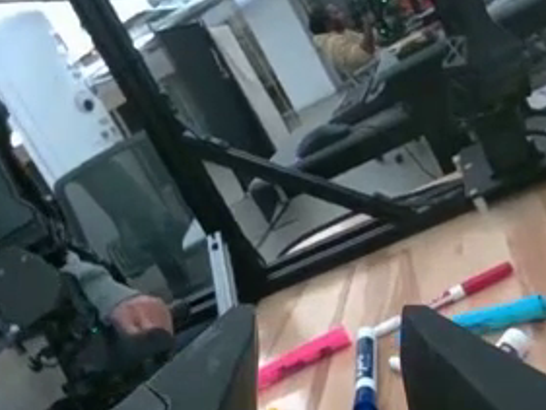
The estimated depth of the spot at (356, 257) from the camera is 78.5 centimetres.
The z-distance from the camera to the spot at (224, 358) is 8.3 centimetres.
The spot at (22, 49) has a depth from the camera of 370.7 centimetres.
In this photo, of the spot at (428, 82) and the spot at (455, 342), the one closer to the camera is the spot at (455, 342).
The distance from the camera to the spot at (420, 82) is 113.8 centimetres.
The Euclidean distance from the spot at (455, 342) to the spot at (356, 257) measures 70.4 centimetres.
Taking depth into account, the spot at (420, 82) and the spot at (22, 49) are 317.4 centimetres apart.
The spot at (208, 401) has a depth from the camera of 7.1 centimetres.
